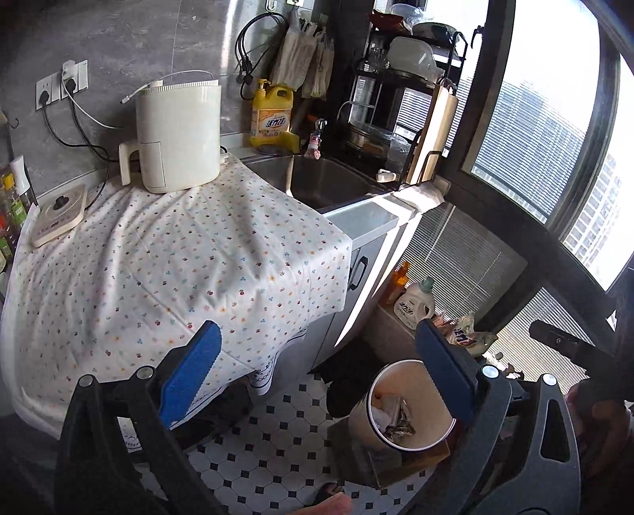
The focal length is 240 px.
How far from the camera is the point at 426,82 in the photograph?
52.2 cm

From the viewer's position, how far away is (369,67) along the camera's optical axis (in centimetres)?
61.4

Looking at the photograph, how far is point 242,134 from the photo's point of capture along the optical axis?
75.2cm

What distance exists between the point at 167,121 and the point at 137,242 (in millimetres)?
249

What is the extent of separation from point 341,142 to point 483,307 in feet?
2.735

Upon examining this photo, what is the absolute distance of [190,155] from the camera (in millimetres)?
454

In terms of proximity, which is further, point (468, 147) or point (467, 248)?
point (467, 248)

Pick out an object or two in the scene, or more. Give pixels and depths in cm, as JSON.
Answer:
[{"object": "white appliance", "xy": [178, 135], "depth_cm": 40.7}, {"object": "checkered floor tile", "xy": [274, 436], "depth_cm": 86.5}]

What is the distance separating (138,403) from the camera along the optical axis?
0.164ft

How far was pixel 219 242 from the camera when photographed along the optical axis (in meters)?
0.399

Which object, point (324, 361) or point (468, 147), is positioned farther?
point (324, 361)

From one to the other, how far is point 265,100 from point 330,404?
4.254ft

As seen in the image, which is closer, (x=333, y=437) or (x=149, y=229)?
(x=149, y=229)

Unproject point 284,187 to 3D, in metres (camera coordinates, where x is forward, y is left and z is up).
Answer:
(0.836, 0.112, 0.234)

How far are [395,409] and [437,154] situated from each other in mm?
800

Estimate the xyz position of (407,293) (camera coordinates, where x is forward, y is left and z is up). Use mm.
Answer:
(952, -377, -164)

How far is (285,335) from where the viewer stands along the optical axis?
446mm

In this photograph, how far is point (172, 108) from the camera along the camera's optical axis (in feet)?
1.184
